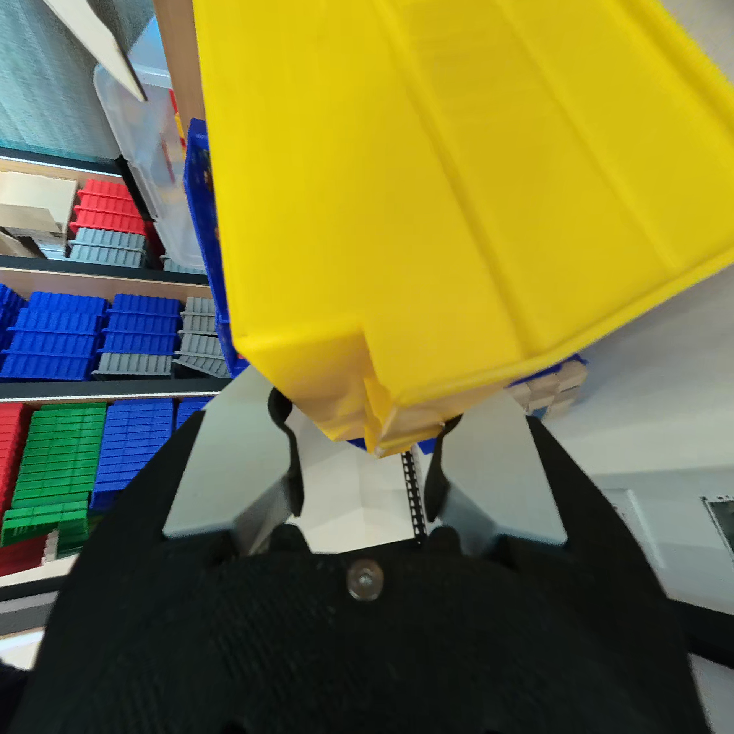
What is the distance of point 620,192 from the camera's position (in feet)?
0.205

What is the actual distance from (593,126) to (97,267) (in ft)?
5.578

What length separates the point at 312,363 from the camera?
0.068m

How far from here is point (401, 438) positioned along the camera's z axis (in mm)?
109

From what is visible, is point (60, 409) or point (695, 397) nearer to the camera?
point (695, 397)

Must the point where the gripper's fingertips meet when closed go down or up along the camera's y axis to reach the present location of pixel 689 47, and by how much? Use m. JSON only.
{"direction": "up", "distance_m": 0.055}

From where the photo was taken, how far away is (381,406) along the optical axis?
3.04 inches

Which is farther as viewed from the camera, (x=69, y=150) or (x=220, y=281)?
(x=69, y=150)

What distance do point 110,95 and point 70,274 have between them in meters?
1.142

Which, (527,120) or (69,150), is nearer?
(527,120)

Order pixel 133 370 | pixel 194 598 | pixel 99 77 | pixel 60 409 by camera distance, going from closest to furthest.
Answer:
pixel 194 598 < pixel 99 77 < pixel 60 409 < pixel 133 370

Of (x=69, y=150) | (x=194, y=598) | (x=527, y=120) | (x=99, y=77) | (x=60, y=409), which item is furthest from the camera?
(x=69, y=150)

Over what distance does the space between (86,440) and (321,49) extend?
55.56 inches

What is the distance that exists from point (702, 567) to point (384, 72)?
0.662m

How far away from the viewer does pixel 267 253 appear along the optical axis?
0.062m

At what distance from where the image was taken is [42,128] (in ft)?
4.342

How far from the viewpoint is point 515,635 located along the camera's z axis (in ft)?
0.145

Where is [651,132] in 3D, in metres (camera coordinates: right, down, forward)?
(0.060, -0.049, 0.065)

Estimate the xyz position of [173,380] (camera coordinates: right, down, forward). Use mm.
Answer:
(-745, 51, 1186)

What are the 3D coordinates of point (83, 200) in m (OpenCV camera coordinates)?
(-1.274, -0.747, 1.382)

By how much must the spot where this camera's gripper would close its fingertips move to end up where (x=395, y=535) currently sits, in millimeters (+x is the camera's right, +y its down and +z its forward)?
(122, 732, 1162)

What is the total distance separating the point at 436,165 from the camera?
0.067 metres

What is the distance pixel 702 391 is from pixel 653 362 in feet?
0.224

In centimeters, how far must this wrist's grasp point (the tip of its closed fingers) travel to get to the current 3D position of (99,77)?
57.4

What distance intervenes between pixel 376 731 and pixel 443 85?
117 mm

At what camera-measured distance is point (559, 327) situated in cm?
5.7

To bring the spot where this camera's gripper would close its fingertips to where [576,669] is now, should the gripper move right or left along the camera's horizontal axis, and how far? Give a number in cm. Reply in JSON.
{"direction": "right", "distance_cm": 2.8}
